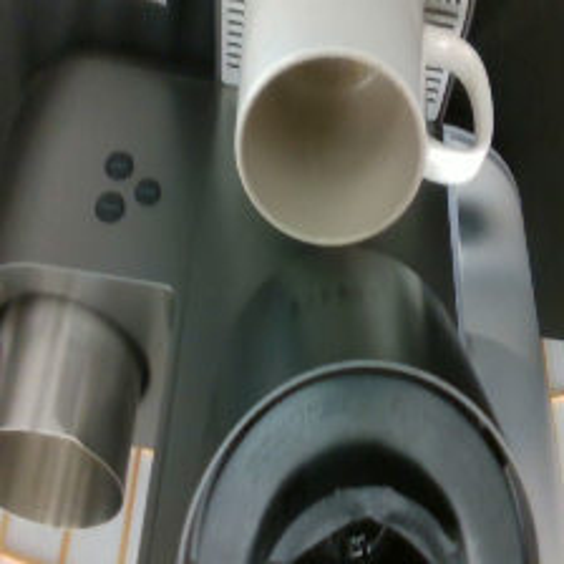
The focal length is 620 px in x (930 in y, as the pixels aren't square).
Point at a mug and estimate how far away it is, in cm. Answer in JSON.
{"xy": [333, 144], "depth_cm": 37.0}
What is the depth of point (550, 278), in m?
0.516
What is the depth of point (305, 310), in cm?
18.8
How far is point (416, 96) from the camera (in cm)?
28.8
